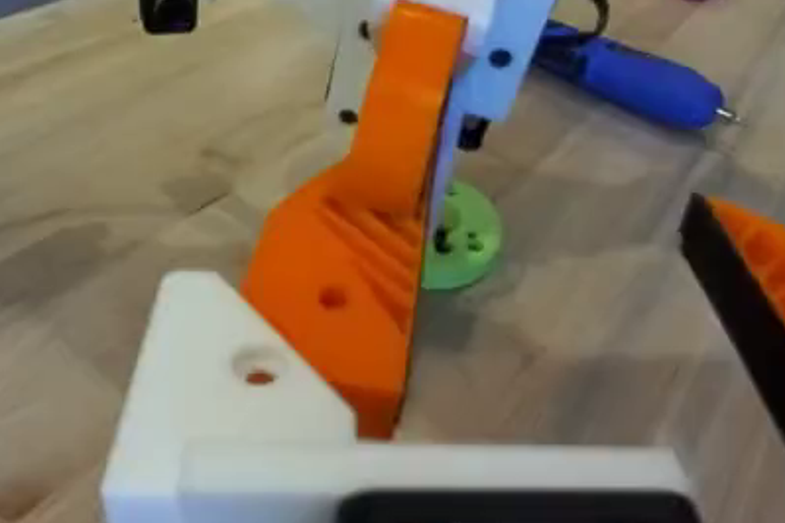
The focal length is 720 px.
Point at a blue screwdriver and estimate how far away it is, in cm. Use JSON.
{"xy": [630, 77], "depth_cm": 55.9}
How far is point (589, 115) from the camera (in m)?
0.571
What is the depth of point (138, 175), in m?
0.465
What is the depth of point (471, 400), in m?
0.347
